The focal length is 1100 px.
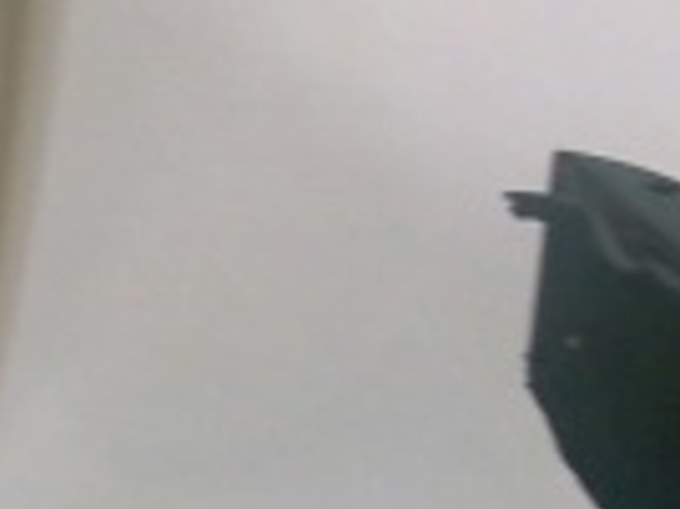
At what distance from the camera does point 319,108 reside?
1.036 feet

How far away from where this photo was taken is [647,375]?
8.9cm

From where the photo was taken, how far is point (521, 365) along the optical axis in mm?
282

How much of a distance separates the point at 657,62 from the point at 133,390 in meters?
0.198

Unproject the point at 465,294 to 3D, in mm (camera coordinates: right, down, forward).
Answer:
(31, 10, 291)

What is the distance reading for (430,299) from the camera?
28.7cm

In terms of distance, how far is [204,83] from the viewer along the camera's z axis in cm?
31.3

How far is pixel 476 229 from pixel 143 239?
89 mm

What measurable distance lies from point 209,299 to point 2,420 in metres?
0.059

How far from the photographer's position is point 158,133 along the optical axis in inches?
11.77

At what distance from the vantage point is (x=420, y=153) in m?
0.315

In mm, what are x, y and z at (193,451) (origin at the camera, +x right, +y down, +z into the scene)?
(-34, 44, 251)

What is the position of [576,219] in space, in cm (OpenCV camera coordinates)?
(1.9, -0.3, 9.6)

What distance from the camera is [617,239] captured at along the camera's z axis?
0.306 feet

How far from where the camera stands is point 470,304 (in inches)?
11.38

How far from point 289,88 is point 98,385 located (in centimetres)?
11.0

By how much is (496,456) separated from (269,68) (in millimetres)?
128
